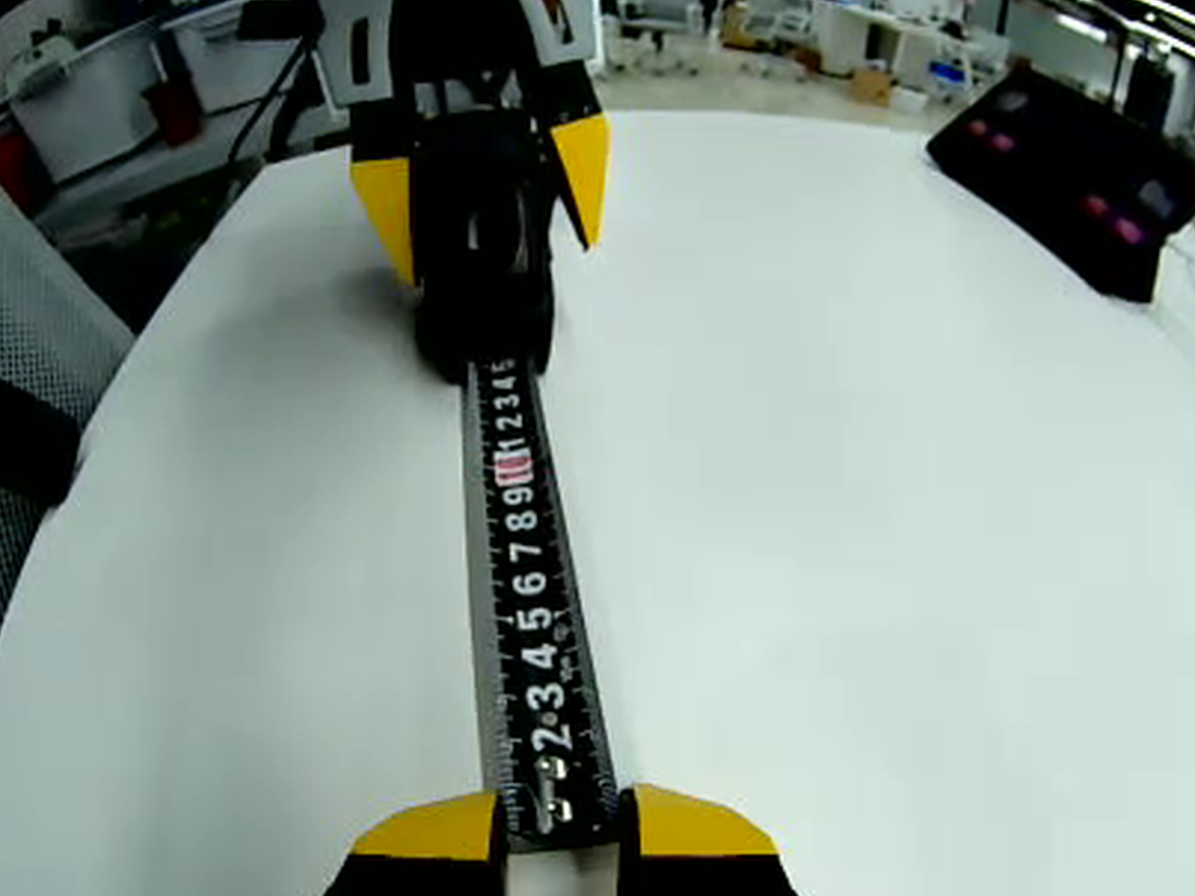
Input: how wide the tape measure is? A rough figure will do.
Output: 3 cm
